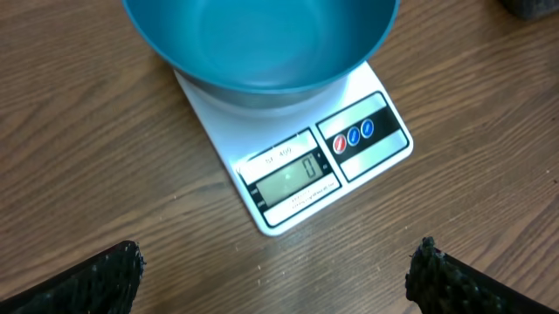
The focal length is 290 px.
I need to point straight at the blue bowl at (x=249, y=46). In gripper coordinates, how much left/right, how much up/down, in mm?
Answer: The sideways and vertical offset from the gripper's axis to the blue bowl at (x=249, y=46) is 24 mm to the left and 52 mm up.
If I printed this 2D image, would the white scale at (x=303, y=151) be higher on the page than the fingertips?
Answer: Yes.
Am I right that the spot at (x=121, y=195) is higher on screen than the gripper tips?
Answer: Yes.
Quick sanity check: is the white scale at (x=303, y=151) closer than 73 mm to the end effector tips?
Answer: No
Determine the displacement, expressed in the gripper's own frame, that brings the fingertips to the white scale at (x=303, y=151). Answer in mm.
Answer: Move 19 mm to the right, 24 mm down and 136 mm forward.
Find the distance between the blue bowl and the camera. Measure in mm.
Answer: 225 mm from the camera.
